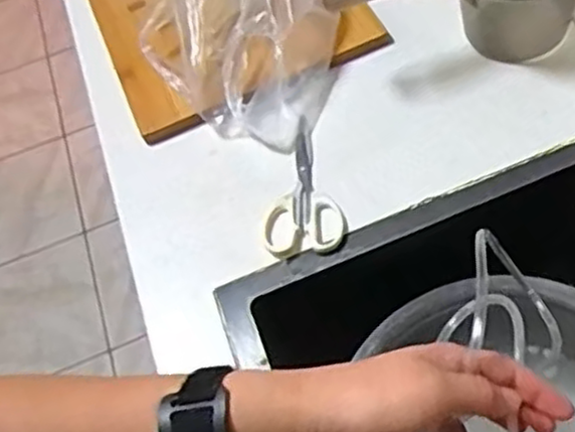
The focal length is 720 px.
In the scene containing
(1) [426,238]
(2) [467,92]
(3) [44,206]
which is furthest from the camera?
(3) [44,206]

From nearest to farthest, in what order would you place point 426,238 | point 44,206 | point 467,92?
point 426,238, point 467,92, point 44,206

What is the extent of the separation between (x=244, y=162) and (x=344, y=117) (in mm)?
114

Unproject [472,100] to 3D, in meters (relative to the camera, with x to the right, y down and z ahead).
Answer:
(0.195, -0.122, 0.737)

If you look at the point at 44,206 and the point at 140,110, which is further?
the point at 44,206

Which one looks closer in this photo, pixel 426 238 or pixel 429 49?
pixel 426 238

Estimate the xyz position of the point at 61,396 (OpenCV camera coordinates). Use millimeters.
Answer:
(-114, 92, 398)

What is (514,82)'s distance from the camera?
2.415 feet

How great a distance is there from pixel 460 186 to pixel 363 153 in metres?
0.106

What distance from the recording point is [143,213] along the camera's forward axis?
75.4 cm

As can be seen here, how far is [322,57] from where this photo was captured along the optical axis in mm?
774

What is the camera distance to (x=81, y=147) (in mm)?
1858

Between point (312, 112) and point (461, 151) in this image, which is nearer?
point (461, 151)

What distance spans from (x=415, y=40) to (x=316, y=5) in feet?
0.383

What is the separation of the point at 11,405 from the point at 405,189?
16.10 inches

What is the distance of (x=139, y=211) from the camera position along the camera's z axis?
75.5 centimetres

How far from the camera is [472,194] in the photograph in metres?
0.681

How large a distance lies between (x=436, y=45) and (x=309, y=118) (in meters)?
0.165

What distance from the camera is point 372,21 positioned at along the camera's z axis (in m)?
0.780

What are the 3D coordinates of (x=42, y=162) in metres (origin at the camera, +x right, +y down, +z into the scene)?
(-0.575, -0.131, 1.817)

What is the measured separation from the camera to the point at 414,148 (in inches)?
28.26

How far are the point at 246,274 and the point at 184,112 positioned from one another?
0.204m

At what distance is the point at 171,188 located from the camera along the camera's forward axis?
0.757 m
